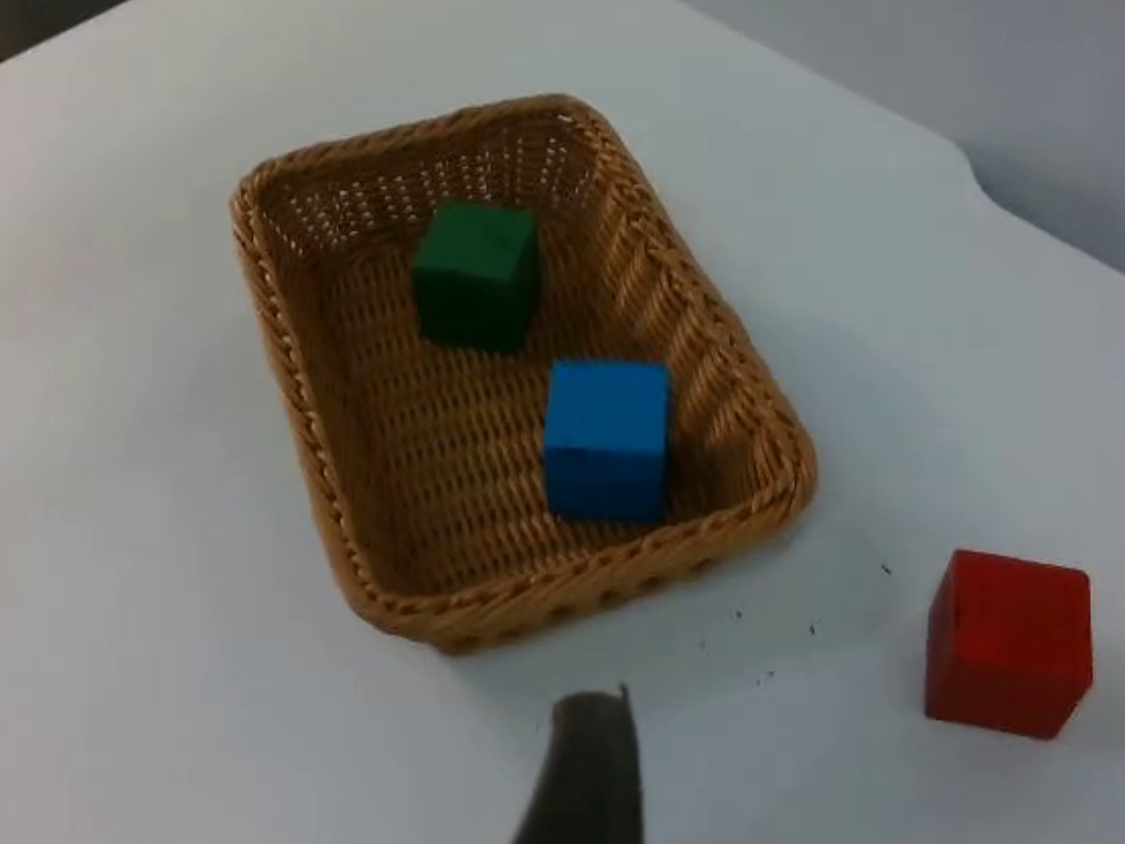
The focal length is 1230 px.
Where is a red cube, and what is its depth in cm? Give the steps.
Position in the image: (1012, 640)
Edge pixels: (997, 730), (1027, 560)
Apparent size = √((1027 − 997)² + (730 − 560)²) = 173 px
True size ≈ 6.7 cm
Depth = focal length × true size / apparent size = 1230 × 6.7 / 173 = 47.6 cm
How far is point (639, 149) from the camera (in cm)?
71.4
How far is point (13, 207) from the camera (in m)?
0.706
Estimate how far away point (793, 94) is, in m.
0.738
